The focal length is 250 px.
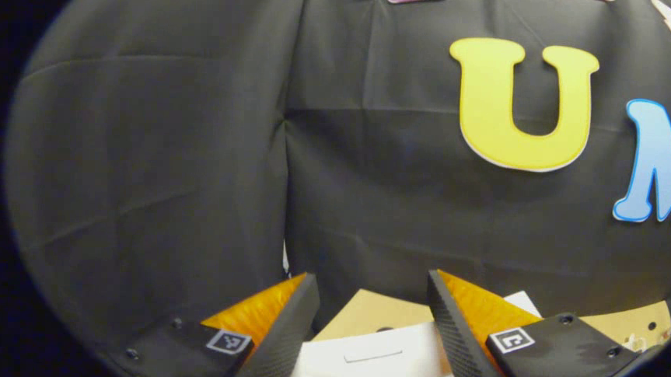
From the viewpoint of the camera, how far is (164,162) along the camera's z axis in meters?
0.493

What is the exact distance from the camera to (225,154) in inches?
24.54

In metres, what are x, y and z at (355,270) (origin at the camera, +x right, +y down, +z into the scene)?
(0.058, 0.301, 0.756)

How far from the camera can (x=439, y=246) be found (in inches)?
22.75

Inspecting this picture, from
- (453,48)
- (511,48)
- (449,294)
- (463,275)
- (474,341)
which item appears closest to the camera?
(474,341)

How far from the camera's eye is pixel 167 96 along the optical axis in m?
0.457

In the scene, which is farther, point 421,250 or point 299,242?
point 299,242

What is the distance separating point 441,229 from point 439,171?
166 mm

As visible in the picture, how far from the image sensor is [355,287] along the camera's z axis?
779 mm

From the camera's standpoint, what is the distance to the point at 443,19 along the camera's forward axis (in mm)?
449

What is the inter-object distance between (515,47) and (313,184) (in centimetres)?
70.7

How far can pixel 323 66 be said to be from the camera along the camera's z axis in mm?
674

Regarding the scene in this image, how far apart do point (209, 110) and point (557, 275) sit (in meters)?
1.011

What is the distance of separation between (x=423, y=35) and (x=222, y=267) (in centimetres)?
91.6

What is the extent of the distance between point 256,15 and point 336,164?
595 mm

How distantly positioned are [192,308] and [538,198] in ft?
3.197

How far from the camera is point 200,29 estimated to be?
1.482 ft

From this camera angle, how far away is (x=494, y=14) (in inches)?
14.49

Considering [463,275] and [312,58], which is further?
[312,58]

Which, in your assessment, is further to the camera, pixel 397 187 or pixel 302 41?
pixel 302 41

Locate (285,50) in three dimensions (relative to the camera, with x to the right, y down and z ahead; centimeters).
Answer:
(-17.9, -50.0, 68.5)

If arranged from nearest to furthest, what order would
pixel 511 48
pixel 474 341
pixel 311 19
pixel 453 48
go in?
pixel 474 341 < pixel 511 48 < pixel 453 48 < pixel 311 19

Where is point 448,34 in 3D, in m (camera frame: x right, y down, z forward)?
(0.266, -0.430, 0.454)
